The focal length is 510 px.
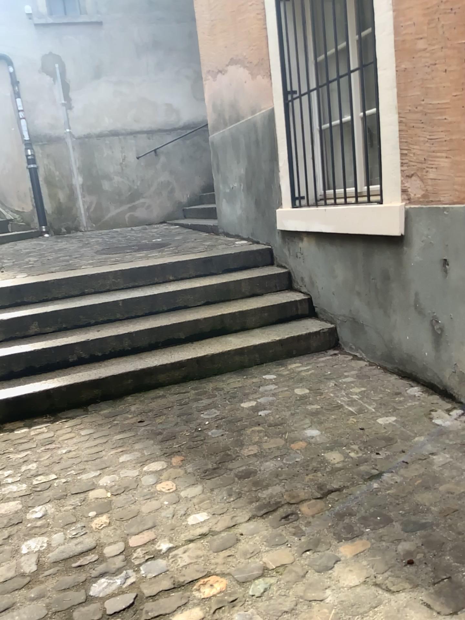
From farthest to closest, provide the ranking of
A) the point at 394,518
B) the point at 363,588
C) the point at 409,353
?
the point at 409,353
the point at 394,518
the point at 363,588

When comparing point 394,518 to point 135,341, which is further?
point 135,341

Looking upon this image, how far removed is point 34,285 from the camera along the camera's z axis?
3654 millimetres

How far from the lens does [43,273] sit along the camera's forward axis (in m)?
3.84

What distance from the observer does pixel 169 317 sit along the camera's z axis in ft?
11.5

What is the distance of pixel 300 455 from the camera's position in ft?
6.93

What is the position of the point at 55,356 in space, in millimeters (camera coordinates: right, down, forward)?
(-1075, 323, 3143)

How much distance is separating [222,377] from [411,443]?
1.26 metres

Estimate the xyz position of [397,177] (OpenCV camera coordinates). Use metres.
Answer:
(0.83, -0.63, 2.58)

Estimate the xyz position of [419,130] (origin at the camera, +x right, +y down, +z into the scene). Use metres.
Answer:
(0.86, -0.79, 2.36)

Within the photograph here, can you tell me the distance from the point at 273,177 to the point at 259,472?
2489 mm

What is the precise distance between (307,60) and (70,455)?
2962mm

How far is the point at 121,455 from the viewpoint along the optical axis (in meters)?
2.27

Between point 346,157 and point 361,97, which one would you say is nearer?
point 361,97

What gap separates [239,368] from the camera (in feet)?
10.6

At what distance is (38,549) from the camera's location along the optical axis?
5.56 ft

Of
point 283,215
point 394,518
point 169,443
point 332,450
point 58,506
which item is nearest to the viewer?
point 394,518

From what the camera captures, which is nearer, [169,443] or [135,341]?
[169,443]

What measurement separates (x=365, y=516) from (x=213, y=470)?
2.13 feet

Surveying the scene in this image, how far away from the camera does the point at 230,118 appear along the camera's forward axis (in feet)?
14.7

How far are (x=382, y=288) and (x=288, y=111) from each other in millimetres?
1629

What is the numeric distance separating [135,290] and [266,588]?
2.54 m

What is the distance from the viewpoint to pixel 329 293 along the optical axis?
137 inches
